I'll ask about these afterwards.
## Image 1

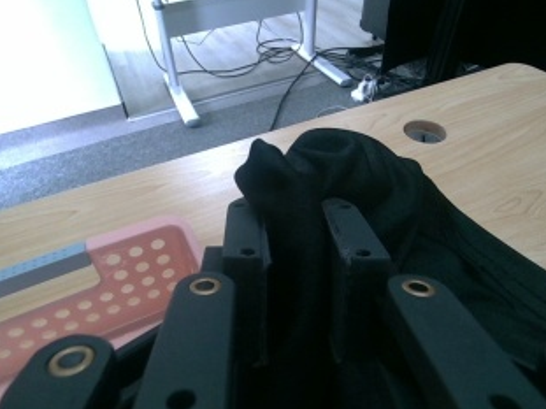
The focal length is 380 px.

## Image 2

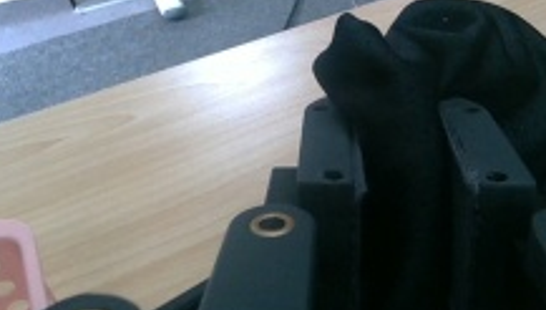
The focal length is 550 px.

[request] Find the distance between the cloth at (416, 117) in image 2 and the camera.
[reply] 3.5 in or so.
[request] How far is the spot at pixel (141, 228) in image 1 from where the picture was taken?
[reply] Approximately 9.8 in.
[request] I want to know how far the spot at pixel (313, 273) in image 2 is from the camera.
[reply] It's roughly 2.5 in from the lens.
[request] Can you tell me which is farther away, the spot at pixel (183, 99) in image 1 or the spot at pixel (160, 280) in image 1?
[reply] The spot at pixel (183, 99) in image 1.
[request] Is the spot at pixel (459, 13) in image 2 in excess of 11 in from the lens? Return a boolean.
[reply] false
